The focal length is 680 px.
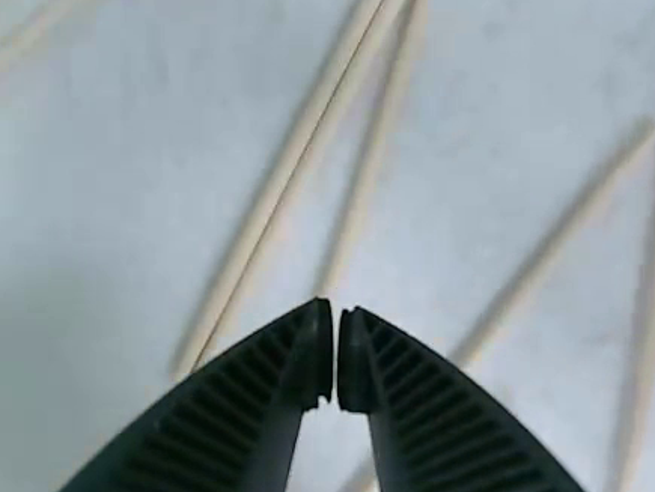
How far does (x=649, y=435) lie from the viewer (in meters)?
0.206

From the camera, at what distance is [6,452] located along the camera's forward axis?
20.6 cm

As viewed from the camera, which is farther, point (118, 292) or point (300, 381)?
point (118, 292)

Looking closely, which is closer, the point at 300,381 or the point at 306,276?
the point at 300,381

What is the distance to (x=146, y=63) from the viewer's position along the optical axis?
20.5cm

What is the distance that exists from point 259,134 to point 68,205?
5.9cm

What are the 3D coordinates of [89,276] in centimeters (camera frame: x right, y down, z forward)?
(-7.0, 0.9, 20.6)

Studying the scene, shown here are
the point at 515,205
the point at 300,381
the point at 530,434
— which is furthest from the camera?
the point at 515,205

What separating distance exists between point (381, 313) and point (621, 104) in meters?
0.099

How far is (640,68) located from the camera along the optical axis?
0.205 metres

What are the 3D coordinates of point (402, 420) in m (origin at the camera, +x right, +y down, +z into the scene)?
(0.011, 0.026, 0.100)

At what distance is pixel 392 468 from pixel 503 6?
15.9 cm

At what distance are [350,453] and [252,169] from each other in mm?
91

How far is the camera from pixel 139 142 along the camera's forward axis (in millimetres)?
205

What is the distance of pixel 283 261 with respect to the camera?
206 mm

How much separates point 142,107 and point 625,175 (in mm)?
148

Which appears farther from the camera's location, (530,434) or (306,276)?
(306,276)

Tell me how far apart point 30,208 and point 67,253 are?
0.055ft

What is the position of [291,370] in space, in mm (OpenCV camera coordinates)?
(-6, 21, 113)

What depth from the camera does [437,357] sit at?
11.4 centimetres

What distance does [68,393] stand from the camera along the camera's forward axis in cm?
20.6

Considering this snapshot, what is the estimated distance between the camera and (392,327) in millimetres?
125

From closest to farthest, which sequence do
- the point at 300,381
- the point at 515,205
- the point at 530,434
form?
the point at 530,434
the point at 300,381
the point at 515,205
